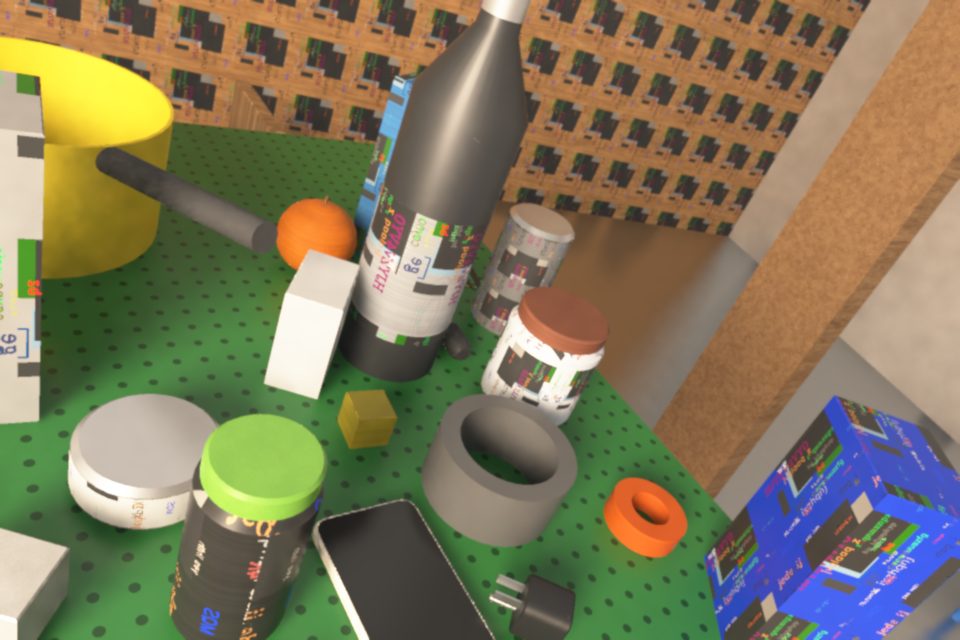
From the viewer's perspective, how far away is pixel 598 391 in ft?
2.29

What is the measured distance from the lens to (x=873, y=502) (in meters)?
0.40

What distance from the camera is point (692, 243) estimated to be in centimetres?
373.3

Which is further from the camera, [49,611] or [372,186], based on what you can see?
[372,186]

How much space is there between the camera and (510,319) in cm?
59.7

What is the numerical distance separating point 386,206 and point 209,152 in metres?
0.39

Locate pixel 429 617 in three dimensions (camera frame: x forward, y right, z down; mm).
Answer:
(427, -30, 177)

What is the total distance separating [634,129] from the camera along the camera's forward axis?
3.34 metres

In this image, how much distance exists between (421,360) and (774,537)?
297 millimetres

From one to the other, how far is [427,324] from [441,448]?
11.9 centimetres

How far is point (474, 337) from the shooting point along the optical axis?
2.301 ft

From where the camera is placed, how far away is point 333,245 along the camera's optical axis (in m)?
0.66

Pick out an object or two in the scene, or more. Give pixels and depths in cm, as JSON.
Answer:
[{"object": "plug", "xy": [537, 608], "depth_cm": 43.1}]

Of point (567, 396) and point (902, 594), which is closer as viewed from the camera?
point (902, 594)

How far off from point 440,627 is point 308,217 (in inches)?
14.94

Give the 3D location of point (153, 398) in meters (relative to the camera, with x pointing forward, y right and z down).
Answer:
(0.455, -0.207, 0.050)

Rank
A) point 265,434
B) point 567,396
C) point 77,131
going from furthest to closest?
1. point 77,131
2. point 567,396
3. point 265,434

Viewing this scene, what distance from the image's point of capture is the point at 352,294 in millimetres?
592
